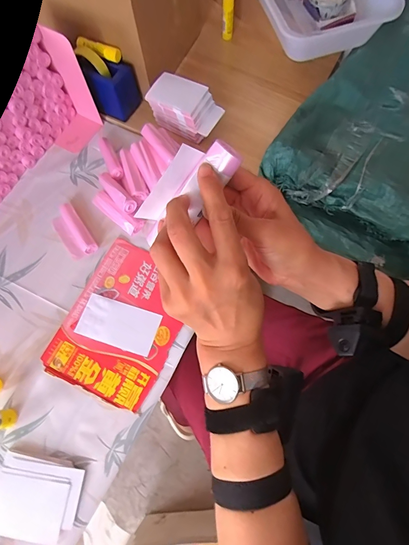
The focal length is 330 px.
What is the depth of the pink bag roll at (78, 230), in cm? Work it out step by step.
Edges: (61, 205), (91, 253)
Physical span ≈ 11.5 cm
Span in pixels = √((91 - 61)² + (253 - 205)²) = 57 px
Distance from the camera = focal length · physical span / span in pixels = 330 · 11.5 / 57 = 66.6 cm
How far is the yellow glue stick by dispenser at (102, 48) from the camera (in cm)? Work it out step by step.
Edges: (76, 42), (122, 57)
Physical span ≈ 10.3 cm
Span in pixels = √((122 - 76)² + (57 - 42)²) = 48 px
Distance from the camera = focal length · physical span / span in pixels = 330 · 10.3 / 48 = 70.8 cm
